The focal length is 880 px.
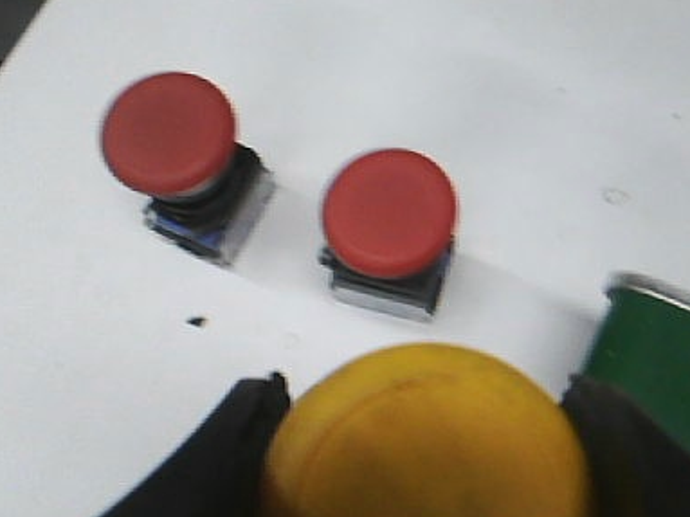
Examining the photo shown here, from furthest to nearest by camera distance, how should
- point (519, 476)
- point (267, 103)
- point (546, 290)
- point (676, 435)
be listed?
point (267, 103), point (546, 290), point (676, 435), point (519, 476)

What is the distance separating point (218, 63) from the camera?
34.1 centimetres

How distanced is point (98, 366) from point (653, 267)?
195mm

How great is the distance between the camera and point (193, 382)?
1.008ft

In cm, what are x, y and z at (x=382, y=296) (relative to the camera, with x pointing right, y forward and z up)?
(1.2, 28.1, -1.2)

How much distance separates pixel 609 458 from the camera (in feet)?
0.336

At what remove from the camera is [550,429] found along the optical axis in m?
0.102

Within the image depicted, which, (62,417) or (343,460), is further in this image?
(62,417)

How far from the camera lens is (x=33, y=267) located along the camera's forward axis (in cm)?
32.3

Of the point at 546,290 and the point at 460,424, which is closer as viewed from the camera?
the point at 460,424

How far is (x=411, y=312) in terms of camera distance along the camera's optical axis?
293 mm

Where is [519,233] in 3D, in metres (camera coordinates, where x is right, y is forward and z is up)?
(0.063, 0.313, 0.009)

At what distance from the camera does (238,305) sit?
1.029 ft

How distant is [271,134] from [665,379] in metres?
0.171

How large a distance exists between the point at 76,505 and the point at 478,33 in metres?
0.220

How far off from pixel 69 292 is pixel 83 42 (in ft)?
0.324

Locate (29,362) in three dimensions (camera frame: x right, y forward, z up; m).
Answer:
(-0.106, 0.314, -0.035)

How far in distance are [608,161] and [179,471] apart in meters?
0.255

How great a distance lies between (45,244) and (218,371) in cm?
7.8

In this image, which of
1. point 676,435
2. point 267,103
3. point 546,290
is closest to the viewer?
point 676,435

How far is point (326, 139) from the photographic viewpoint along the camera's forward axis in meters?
0.329

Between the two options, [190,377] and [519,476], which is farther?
[190,377]

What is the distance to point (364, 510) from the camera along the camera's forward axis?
3.84 inches
